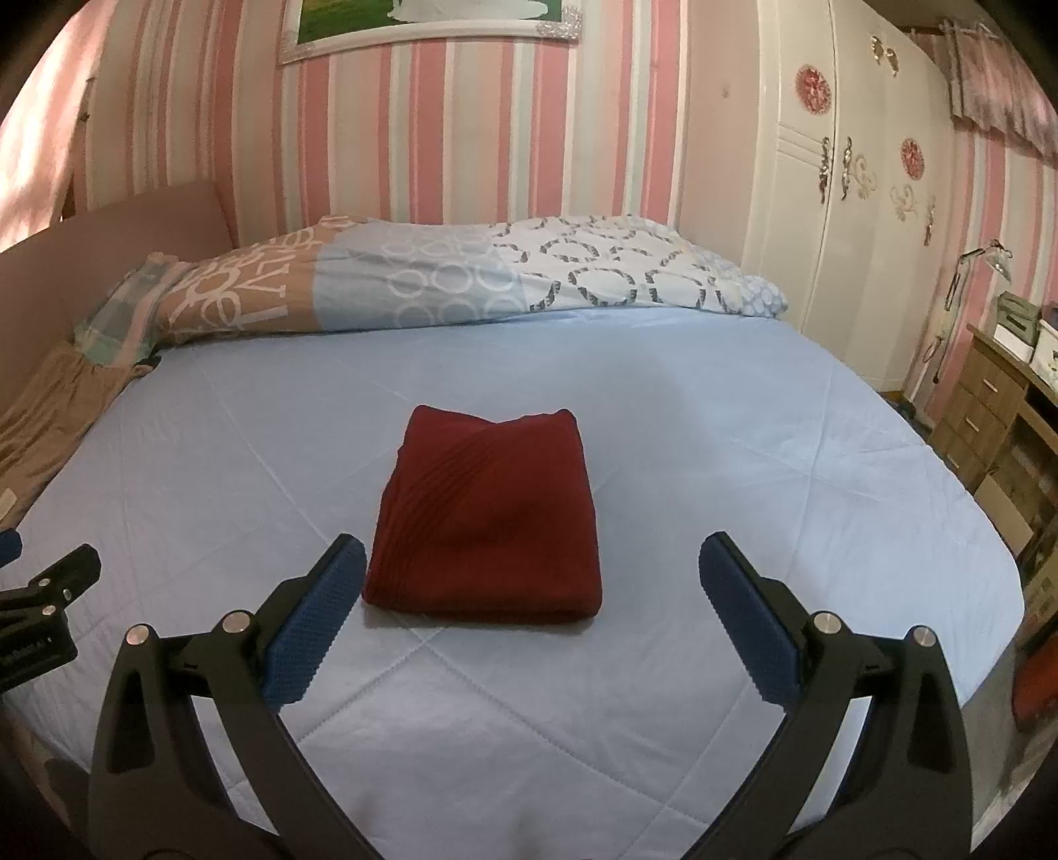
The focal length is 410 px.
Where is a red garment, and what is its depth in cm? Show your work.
Location: (487, 518)
Edge pixels: (380, 511), (594, 518)
Size in the image = sqrt((594 - 380)^2 + (518 - 511)^2) = 214 px
Actual size ≈ 20.4 cm
Depth = focal length * actual size / size in the image = 410 * 20.4 / 214 = 39.1 cm
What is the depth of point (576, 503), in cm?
38.0
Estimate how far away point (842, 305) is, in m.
1.37
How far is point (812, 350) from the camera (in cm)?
87.3
